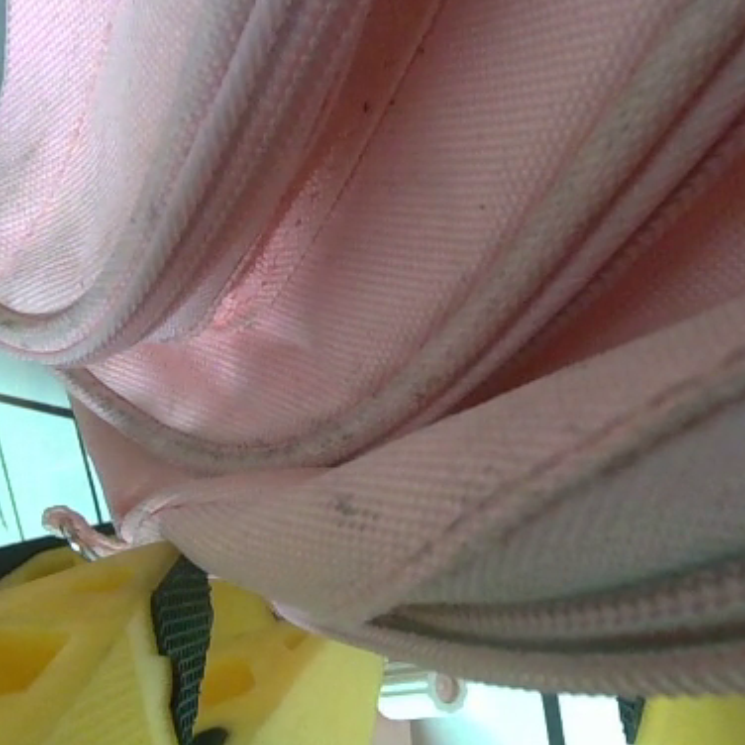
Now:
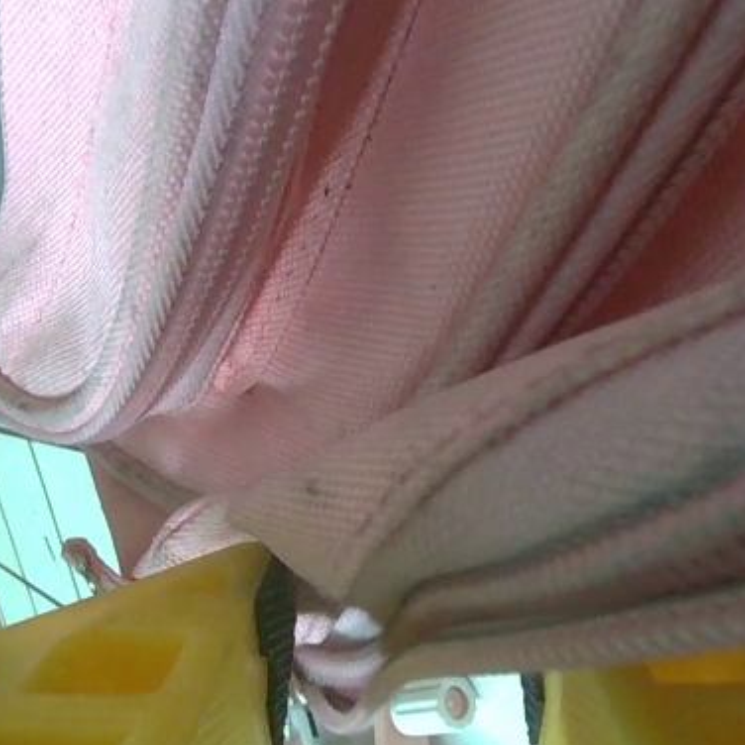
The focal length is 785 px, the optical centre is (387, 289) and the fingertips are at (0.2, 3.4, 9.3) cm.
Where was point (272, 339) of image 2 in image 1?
[285, 269]
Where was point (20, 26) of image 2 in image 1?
out of view
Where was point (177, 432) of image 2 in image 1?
[169, 365]
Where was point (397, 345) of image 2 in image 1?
[431, 272]
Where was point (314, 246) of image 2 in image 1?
[345, 167]
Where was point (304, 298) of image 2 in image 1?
[327, 223]
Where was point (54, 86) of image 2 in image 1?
out of view
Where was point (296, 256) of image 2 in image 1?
[323, 178]
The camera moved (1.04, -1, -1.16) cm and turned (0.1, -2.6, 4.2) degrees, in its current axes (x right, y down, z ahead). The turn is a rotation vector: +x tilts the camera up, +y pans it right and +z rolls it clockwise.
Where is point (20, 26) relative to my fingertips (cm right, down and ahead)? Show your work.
Match in image 1: out of view, so can't triangulate
Depth by eye: about 12.6 cm
Right of the camera = (x - centre x) * depth / focal length = (20 - 387) * 12.6 / 785 = -5.9 cm
Down from the camera = (y - centre y) * depth / focal length = (26 - 289) * 12.6 / 785 = -4.2 cm
Offset = (right, down, depth) - fingertips = (-5.9, -4.2, 12.6) - (0.2, 3.4, 9.3) = (-6.1, -7.6, 3.3) cm
Between the fingers? no
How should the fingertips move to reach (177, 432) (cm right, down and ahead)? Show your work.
Match in image 1: (169, 365)
Lens distortion: small
Corrected for the turn = (169, 365) rotated by (-0.1, 2.6, -4.2) degrees = (213, 380)
Parallax in y = 380 - 432 = -52 px
Pixels from centre = 380 - 289 = 91 px
Depth = (focal length * move down - pixels from centre * move ahead) / parallax = (785 * (-1) - 91 * (-1.16)) / (-52) = (-785 - (-105.56)) / (-52) = -679.44 / (-52) = 13.1 cm
Right of the camera = (x - centre x) * depth / focal length = (177 - 387) * 13.1 / 785 = -3.5 cm
Down from the camera = (y - centre y) * depth / focal length = (432 - 289) * 13.1 / 785 = 2.4 cm
Offset = (right, down, depth) - fingertips = (-3.5, 2.4, 13.1) - (0.2, 3.4, 9.3) = (-3.7, -1.0, 3.8) cm
Between the fingers? no
